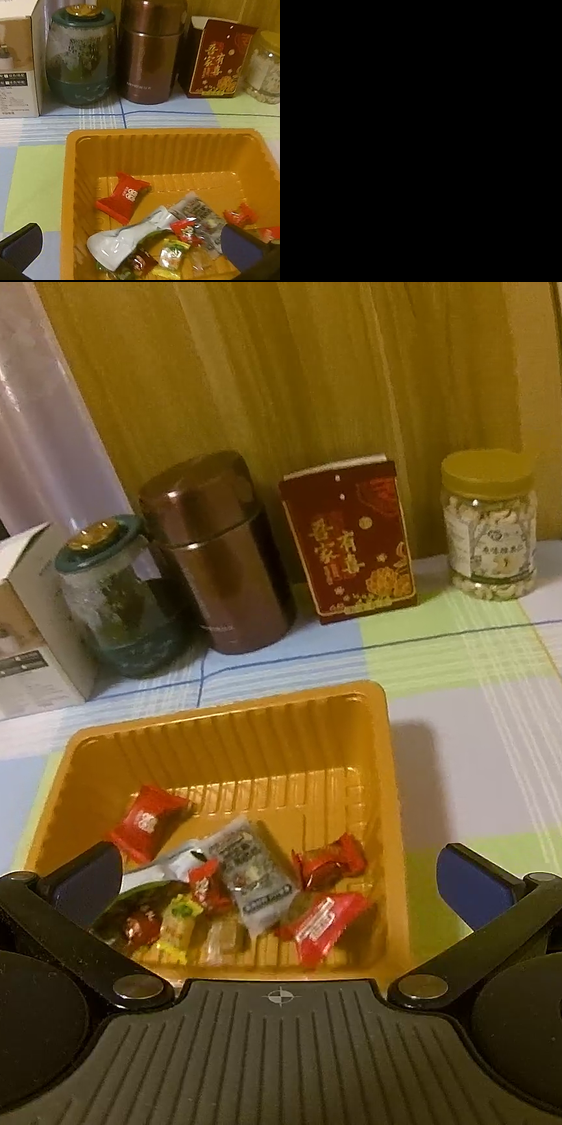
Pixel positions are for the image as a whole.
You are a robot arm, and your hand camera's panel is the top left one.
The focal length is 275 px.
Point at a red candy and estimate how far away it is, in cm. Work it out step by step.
Pixel: (124, 197)
Edge pixels: (109, 216), (133, 177)
Apparent span = √((133 − 109)² + (216 − 177)²) = 46 px
Actual span ≈ 5.8 cm
Depth = focal length × actual span / apparent span = 275 × 5.8 / 46 = 34.7 cm
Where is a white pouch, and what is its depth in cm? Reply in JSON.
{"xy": [128, 243], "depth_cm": 27.6}
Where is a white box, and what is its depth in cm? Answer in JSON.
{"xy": [0, 59], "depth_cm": 35.3}
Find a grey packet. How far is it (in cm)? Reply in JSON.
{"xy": [197, 217], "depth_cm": 31.8}
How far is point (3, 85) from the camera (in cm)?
38.8
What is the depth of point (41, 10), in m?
0.372
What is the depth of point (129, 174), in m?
0.382
